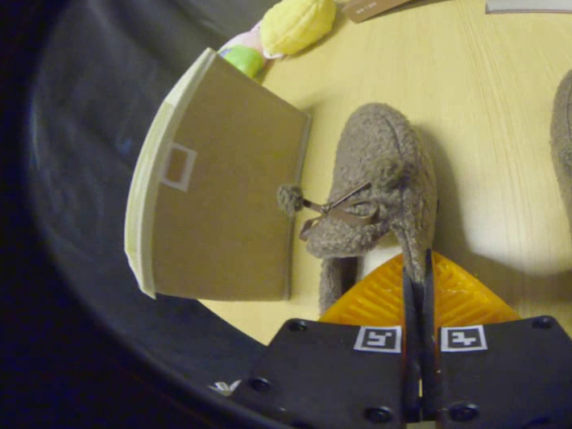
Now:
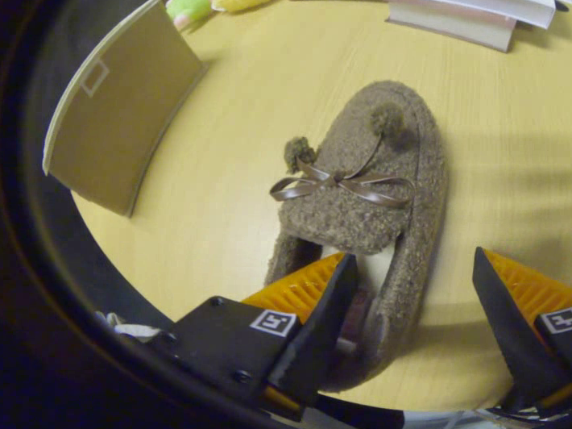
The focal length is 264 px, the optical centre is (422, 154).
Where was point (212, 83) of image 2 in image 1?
[327, 132]
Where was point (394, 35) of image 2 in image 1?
[509, 24]
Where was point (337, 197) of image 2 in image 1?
moved
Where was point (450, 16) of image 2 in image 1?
out of view
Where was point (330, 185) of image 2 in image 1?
moved
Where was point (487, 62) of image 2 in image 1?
out of view
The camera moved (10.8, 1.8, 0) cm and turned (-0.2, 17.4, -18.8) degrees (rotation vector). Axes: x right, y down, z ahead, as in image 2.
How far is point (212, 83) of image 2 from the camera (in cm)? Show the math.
Match in image 1: (327, 132)
Lens distortion: too large to triangulate
Depth by eye ≈ 28.6 cm
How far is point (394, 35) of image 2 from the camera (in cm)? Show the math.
Match in image 1: (509, 24)
Lens distortion: too large to triangulate
Depth by eye ≈ 30.1 cm
